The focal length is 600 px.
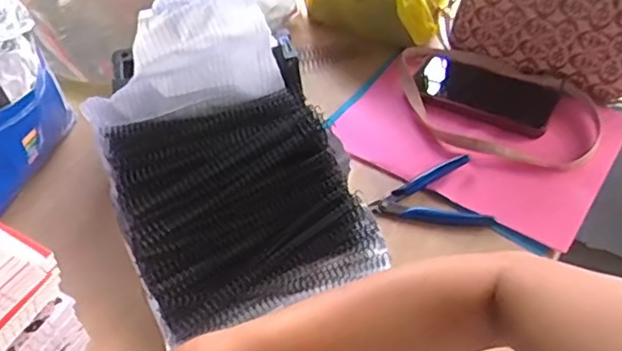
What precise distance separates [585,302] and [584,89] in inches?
17.81

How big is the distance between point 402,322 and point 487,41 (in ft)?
1.540

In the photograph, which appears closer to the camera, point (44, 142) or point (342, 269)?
point (342, 269)

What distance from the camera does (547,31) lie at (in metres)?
0.692

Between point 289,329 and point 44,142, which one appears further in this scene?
point 44,142

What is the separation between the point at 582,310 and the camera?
34.8cm

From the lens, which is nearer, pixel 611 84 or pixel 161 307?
pixel 161 307

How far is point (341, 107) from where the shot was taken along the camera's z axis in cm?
73.5

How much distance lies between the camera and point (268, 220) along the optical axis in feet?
1.858

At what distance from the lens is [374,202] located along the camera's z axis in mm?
618

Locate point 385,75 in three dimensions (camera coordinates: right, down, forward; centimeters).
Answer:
(9.3, -12.4, 74.1)

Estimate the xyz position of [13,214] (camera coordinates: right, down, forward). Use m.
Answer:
(-0.307, 0.041, 0.617)

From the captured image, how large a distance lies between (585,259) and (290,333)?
756 mm

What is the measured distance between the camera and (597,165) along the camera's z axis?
0.640 m

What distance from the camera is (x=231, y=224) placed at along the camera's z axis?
0.557 m

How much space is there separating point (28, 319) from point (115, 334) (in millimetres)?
167

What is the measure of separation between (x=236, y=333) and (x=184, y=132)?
0.312 meters

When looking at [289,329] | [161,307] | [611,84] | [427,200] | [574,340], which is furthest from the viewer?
[611,84]

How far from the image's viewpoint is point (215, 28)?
596mm

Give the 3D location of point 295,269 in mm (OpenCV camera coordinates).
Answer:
(-15, 87, 558)

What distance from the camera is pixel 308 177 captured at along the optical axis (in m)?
0.585

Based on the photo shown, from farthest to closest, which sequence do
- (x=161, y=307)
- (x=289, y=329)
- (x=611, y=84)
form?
(x=611, y=84) → (x=161, y=307) → (x=289, y=329)

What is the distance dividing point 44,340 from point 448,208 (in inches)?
15.34
